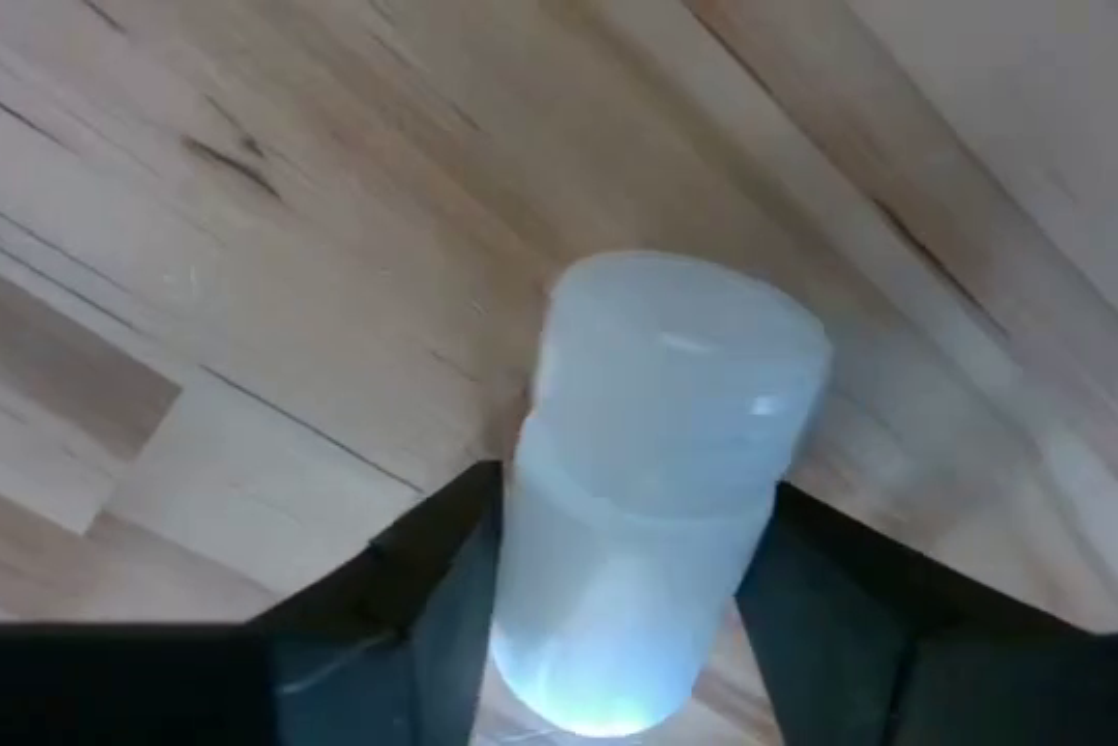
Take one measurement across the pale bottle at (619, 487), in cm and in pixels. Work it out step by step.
Actual size ≈ 3.6 cm
Opposite edges: (515, 446), (758, 543)
Apparent size = sqrt((758 - 515)^2 + (543 - 446)^2) = 262 px
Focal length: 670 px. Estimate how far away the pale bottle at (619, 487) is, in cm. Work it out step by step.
Depth = focal length * actual size / apparent size = 670 * 3.6 / 262 = 9.2 cm
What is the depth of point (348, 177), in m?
0.093
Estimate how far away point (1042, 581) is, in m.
0.134
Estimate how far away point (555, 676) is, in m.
0.097
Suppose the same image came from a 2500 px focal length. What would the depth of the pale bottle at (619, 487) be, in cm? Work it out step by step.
Depth = focal length * actual size / apparent size = 2500 * 3.6 / 262 = 34.4 cm
